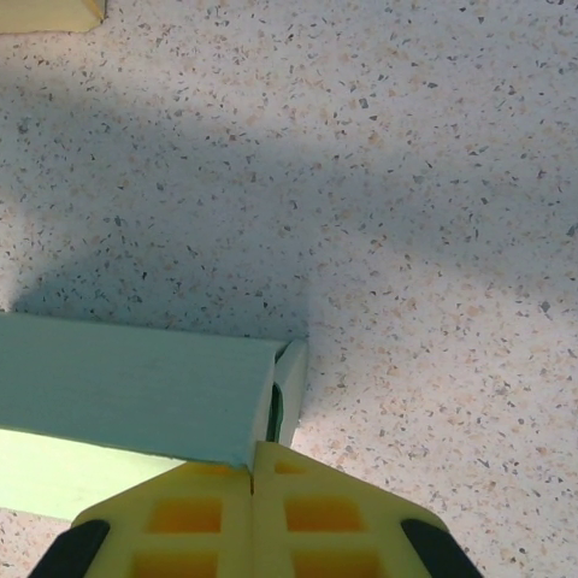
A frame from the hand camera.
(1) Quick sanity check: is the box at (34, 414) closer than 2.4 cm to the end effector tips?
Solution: no
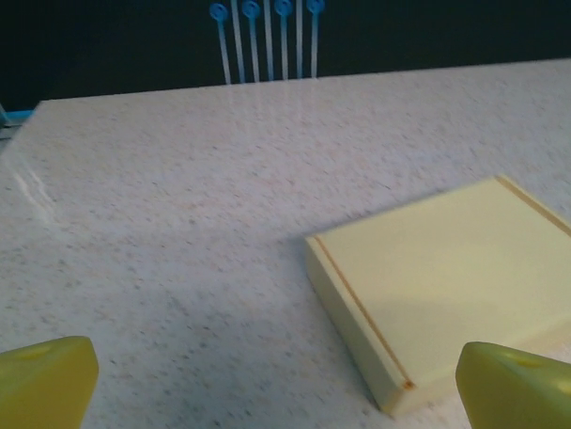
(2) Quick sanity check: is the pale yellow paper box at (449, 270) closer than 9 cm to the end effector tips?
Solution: no
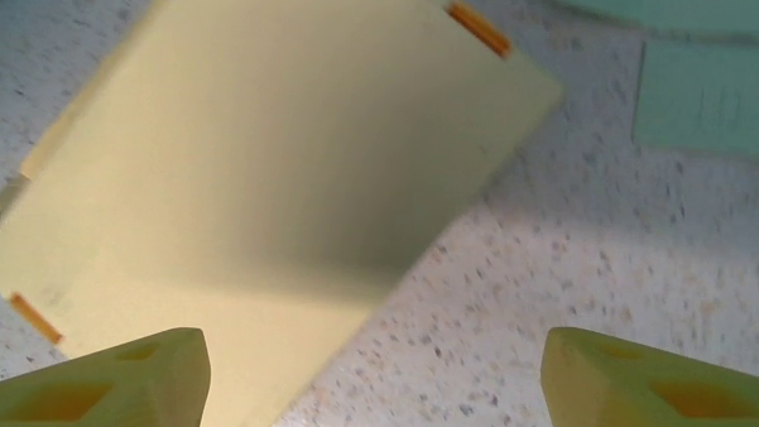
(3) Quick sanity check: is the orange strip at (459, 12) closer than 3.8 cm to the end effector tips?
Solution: no
